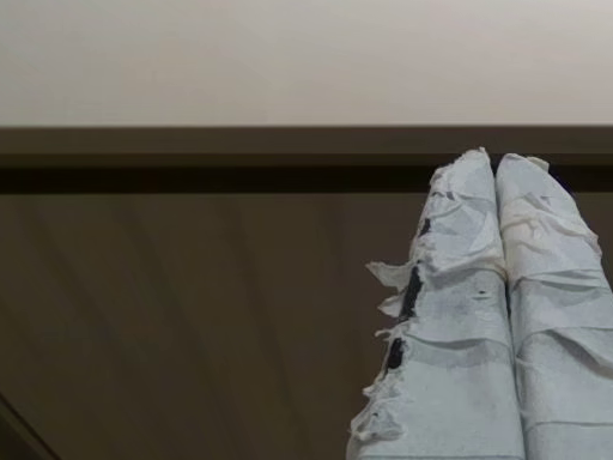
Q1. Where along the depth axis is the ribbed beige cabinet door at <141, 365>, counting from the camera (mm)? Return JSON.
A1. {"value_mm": 297}

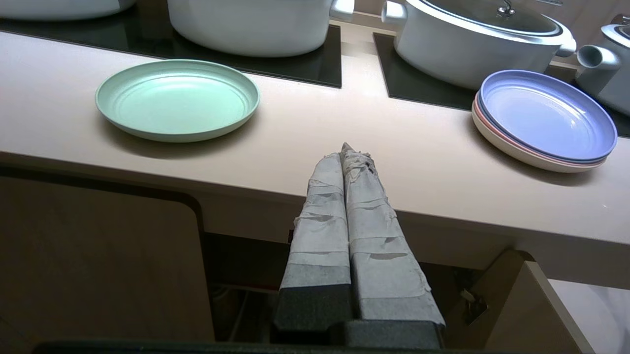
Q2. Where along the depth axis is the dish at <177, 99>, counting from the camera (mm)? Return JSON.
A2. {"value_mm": 430}

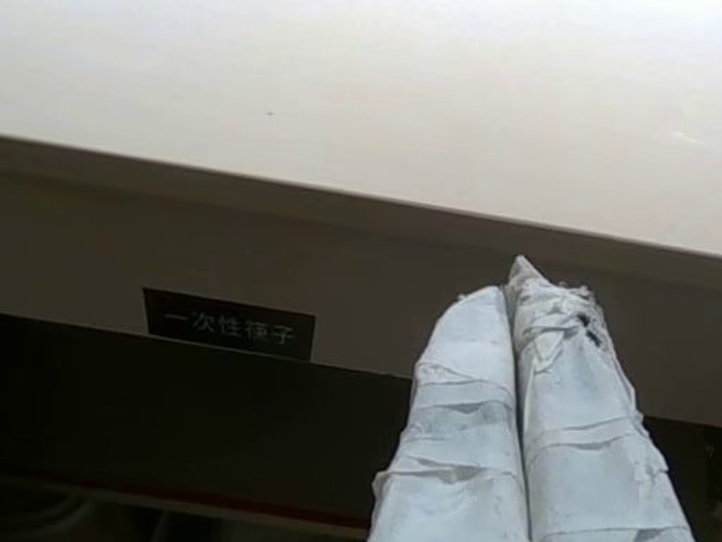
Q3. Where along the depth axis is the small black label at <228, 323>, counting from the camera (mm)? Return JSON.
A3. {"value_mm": 358}

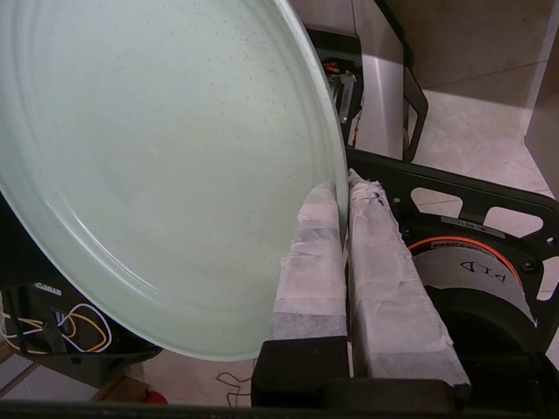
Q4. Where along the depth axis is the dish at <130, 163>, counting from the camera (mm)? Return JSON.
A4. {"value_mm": 202}

